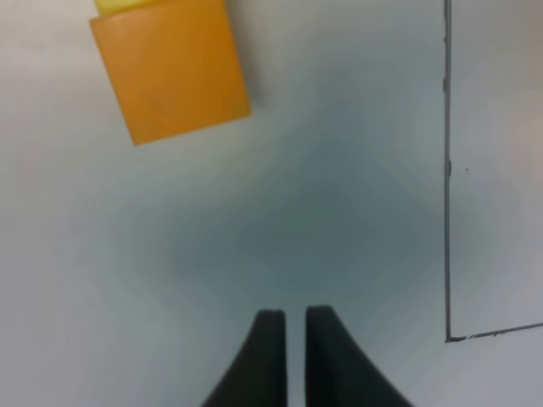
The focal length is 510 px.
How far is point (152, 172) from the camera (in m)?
0.21
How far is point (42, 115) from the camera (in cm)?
19.9
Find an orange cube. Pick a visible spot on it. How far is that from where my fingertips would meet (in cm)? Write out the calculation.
Where the fingertips would meet: at (289, 337), depth: about 12.0 cm
Orange cube: at (168, 50), depth: about 15.8 cm
Ahead = object depth - fingertip depth = 15.8 - 12.0 = 3.8 cm
Right of the fingertips: about -3.6 cm
Down from the fingertips: about -7.9 cm
Distance = sqrt(ahead^2 + right^2 + down^2) = sqrt(3.8^2 + (-3.6)^2 + (-7.9)^2) = 9.5 cm
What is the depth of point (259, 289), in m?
0.24
